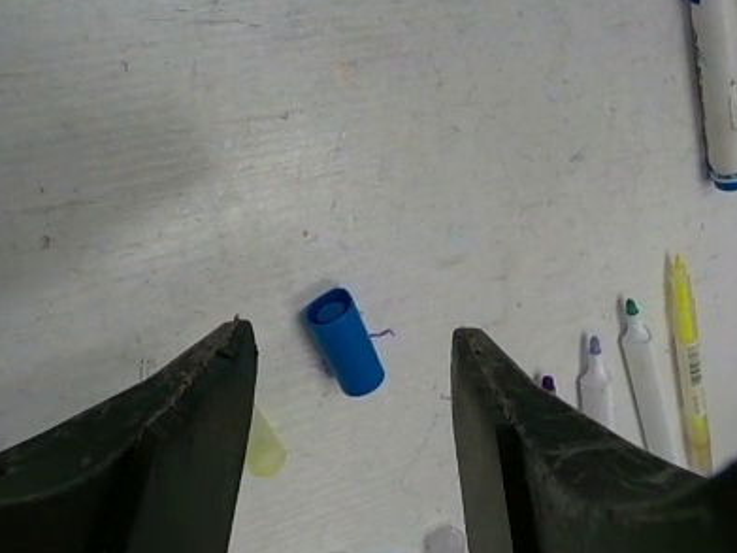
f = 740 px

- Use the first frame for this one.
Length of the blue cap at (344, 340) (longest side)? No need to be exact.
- 3 centimeters
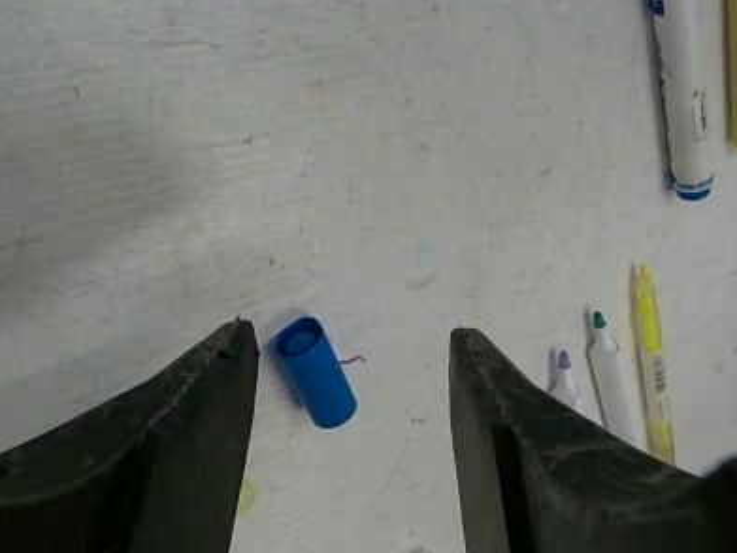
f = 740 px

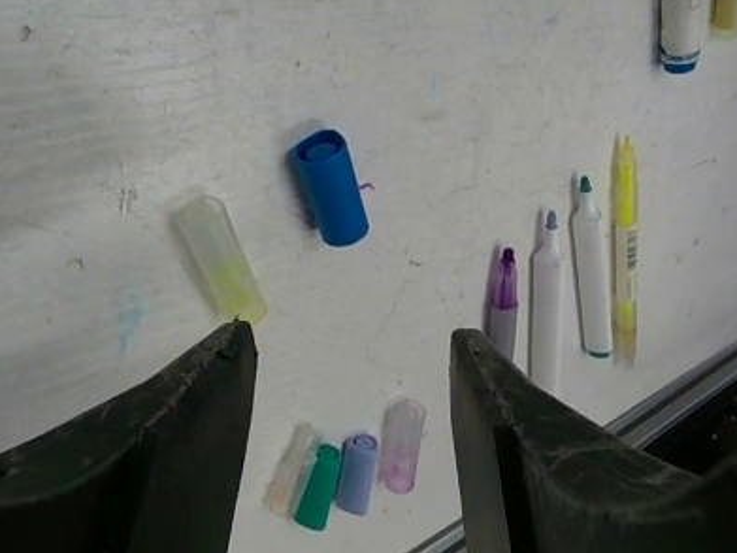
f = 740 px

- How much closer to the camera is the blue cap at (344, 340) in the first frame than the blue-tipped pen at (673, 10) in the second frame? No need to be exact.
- 3 centimeters
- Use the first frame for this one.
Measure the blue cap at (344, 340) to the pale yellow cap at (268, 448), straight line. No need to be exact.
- 4 centimeters
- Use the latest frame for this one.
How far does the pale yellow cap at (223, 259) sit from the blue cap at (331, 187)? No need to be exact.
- 4 centimeters
